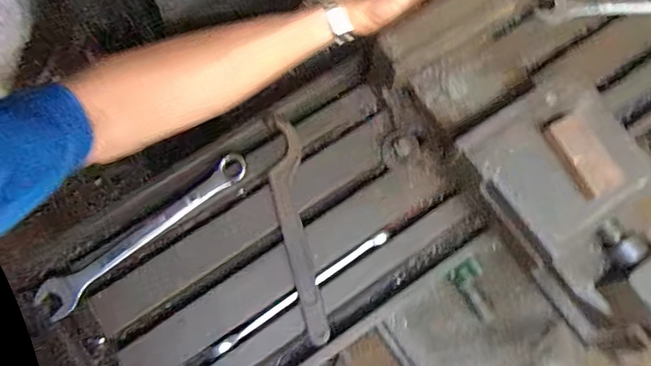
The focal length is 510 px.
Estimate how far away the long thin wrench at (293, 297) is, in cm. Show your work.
Opposite edges: (212, 354), (389, 232)
Real span across the view ≈ 22.4 cm
Span in the image = √((389 - 212)² + (354 - 232)²) = 215 px
Depth = focal length × real span / span in the image = 510 × 22.4 / 215 = 53.1 cm
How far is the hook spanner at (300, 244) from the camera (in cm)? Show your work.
Opposite edges: (279, 114), (313, 345)
Real span across the view ≈ 25.3 cm
Span in the image = √((313 - 279)² + (345 - 114)²) = 233 px
Depth = focal length × real span / span in the image = 510 × 25.3 / 233 = 55.4 cm
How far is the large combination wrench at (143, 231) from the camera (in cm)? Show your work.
Opposite edges: (40, 305), (236, 153)
Real span across the view ≈ 26.3 cm
Span in the image = √((236 - 40)² + (305 - 153)²) = 248 px
Depth = focal length × real span / span in the image = 510 × 26.3 / 248 = 54.1 cm
